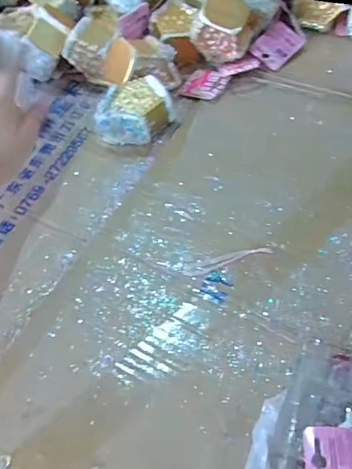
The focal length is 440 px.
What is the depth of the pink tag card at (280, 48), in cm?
55.4
